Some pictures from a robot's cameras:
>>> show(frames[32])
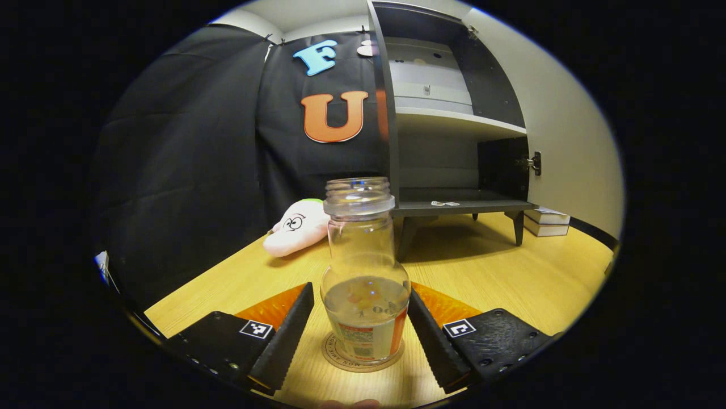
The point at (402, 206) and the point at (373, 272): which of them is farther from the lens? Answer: point at (402, 206)
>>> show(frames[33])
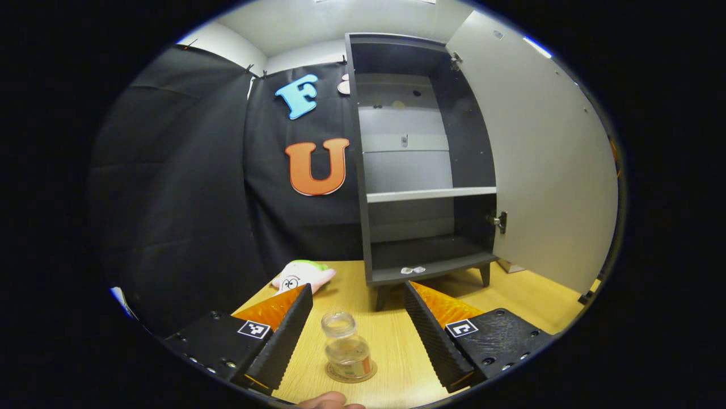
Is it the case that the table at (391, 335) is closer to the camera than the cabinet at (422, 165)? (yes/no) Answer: Yes.
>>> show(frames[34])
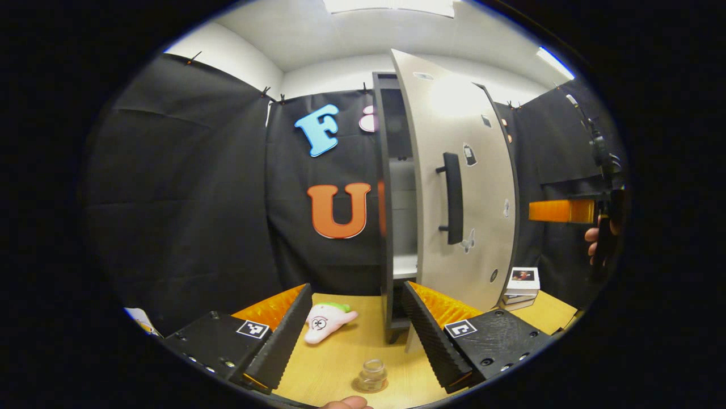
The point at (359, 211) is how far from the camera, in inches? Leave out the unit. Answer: 32.3
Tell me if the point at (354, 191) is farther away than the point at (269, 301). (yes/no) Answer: Yes.
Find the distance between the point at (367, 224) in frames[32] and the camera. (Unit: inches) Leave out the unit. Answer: 3.8
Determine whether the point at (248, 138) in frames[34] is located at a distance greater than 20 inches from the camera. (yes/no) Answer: Yes.
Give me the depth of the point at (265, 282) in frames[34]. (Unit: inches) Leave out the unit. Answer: 29.7
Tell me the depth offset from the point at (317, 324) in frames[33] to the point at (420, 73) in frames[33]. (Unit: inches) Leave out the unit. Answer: 8.2
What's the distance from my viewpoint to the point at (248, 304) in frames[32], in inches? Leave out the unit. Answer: 8.2
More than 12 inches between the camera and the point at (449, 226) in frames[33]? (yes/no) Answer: Yes.
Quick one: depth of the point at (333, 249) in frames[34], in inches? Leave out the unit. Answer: 32.6
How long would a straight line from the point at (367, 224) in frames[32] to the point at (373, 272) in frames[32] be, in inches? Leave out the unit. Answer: 1.4
